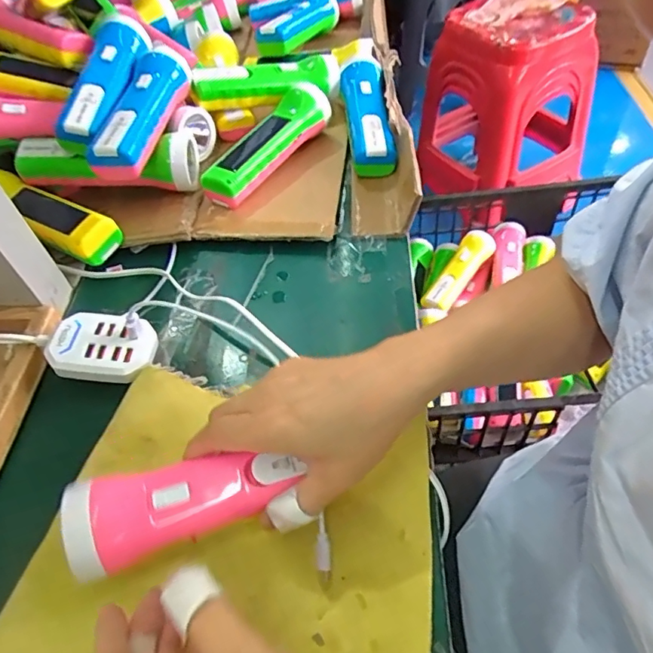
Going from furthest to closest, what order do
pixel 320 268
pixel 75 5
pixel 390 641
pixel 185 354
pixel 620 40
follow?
pixel 620 40, pixel 75 5, pixel 320 268, pixel 185 354, pixel 390 641

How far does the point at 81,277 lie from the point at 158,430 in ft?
0.614

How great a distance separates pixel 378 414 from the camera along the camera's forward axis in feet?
0.910

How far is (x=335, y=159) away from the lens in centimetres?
54.0

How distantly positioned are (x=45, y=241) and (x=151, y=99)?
161mm

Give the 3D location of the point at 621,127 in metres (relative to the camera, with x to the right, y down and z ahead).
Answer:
(1.111, -0.750, 1.939)

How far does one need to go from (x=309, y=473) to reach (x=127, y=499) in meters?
0.105

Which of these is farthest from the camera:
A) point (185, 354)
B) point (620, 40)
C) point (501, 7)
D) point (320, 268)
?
point (620, 40)

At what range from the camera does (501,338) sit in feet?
1.036

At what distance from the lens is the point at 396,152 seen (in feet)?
1.655

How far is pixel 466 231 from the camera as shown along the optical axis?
2.905 feet

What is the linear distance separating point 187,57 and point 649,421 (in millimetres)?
535

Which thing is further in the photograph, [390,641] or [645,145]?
[645,145]

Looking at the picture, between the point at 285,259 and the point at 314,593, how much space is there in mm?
275

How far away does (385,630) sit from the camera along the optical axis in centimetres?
27.5

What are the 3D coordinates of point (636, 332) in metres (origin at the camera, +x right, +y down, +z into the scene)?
(0.150, 0.003, 0.250)

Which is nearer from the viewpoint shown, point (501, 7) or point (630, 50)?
point (501, 7)

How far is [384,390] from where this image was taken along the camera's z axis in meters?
0.280

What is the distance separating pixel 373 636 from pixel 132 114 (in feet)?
1.429

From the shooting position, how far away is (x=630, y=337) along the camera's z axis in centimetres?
25.4

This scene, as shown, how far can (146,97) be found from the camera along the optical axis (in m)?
0.472

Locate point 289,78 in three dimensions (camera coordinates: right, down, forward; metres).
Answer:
(-0.040, -0.271, 0.563)

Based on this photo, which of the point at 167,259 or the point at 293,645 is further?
the point at 167,259
